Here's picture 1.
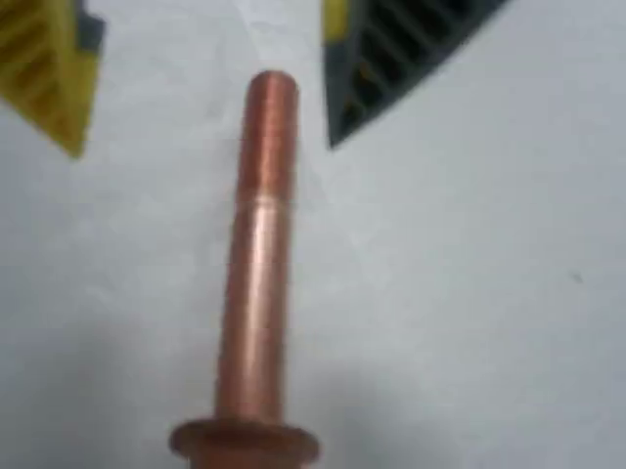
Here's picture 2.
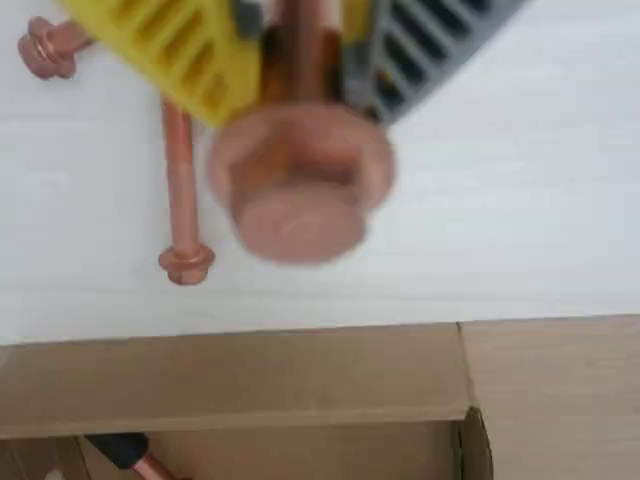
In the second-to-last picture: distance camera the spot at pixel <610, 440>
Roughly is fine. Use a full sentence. The distance between the lens and the spot at pixel <610, 440> is 0.17 meters.
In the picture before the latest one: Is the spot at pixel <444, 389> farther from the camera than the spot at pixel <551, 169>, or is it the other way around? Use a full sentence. Checking the spot at pixel <444, 389> against the spot at pixel <551, 169>, the farther from the camera turns out to be the spot at pixel <444, 389>.
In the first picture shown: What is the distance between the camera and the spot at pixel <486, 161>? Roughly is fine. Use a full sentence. The range from the camera to the spot at pixel <486, 161> is 0.15 meters.
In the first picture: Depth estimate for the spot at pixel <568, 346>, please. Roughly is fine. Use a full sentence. Along the camera's viewing axis, the spot at pixel <568, 346> is 0.17 meters out.
